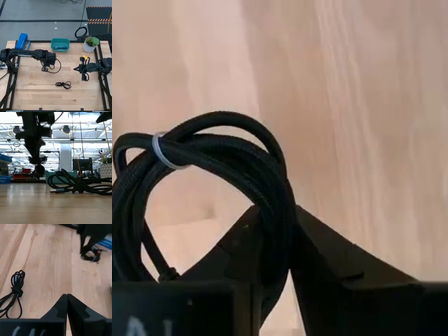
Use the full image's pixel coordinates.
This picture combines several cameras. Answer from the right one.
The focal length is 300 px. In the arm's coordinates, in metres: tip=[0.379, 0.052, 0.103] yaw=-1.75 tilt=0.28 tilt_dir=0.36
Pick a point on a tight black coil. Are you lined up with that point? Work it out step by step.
Tight black coil: pixel (197, 182)
Going straight down, the gripper lands at: (282, 182)
Gap right in the picture ~ -0.061 m
Gap up in the picture ~ -0.001 m
Picture right, in the arm's axes = (cos(yaw), sin(yaw)) = (cos(-1.75), sin(-1.75)) = (-0.178, -0.984)
Picture up, in the arm's axes = (-sin(yaw), cos(yaw)) = (0.984, -0.178)
Move = gap right * picture right + gap up * picture up = -0.061 * (-0.178, -0.984) + (-0.001) * (0.984, -0.178) = (0.010, 0.060) m
Target = tip + move = (0.379, 0.052) + (0.010, 0.060) = (0.389, 0.112) m
Distance to move = sqrt(0.010**2 + 0.060**2) = 0.061 m
Lined up (within 0.02 m)? 0.061 >= 0.02, so no
